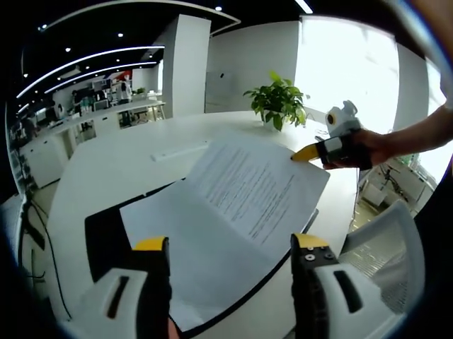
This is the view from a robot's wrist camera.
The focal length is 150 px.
The width of the page at 266,194 is 17.7 cm.
Measured from the camera, the potted plant at 277,102 is 76.0 cm away.
The image puts the page at 266,194 at a depth of 25.9 cm.
